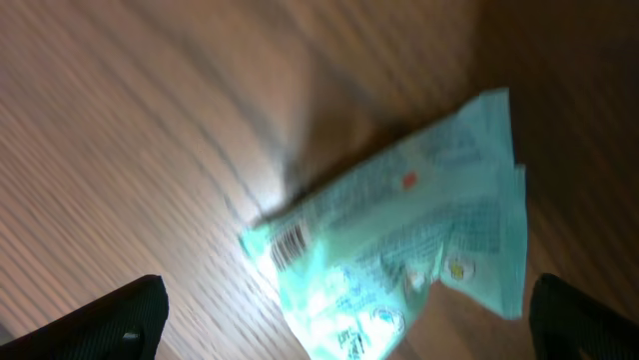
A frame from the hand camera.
The z-distance from the camera to the surface at (182, 341) is 186 millimeters.
From the surface at (261, 205) to the surface at (471, 18) it is 125 millimeters.
From the viewpoint of this photo, the surface at (621, 191) is 137 millimeters away.
